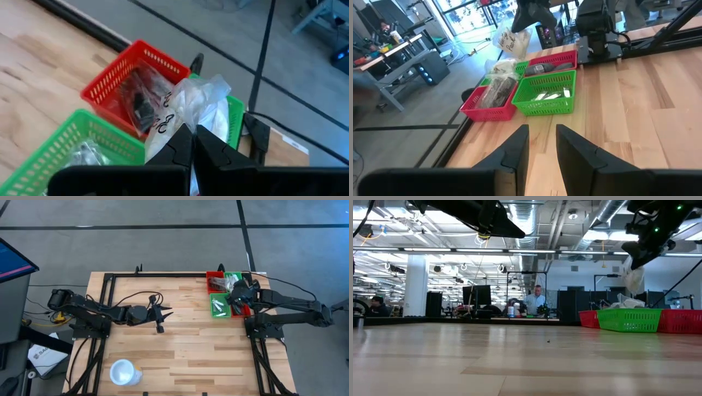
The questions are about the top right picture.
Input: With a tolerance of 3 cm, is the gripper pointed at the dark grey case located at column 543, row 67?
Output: No
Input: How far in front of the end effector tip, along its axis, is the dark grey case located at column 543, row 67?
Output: The forward distance from the fingertips along the tool axis to the dark grey case located at column 543, row 67 is 42.8 cm.
